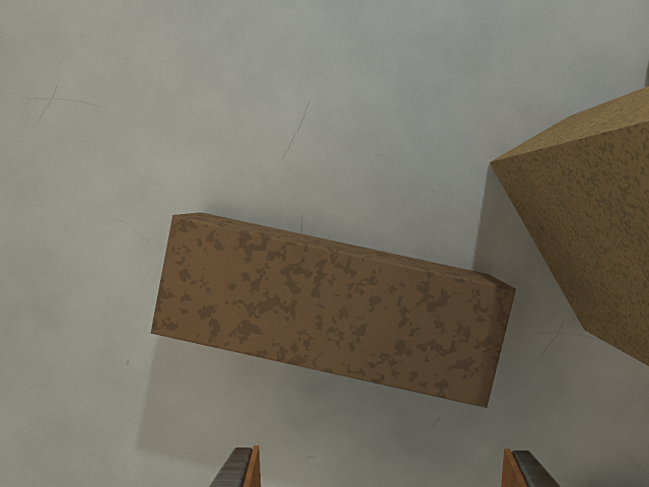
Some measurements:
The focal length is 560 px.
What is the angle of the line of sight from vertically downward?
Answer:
5°.
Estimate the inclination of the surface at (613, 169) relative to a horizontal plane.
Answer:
90°.
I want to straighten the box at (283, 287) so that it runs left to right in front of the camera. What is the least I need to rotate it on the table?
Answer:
12°.
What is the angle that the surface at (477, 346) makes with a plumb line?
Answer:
90°.
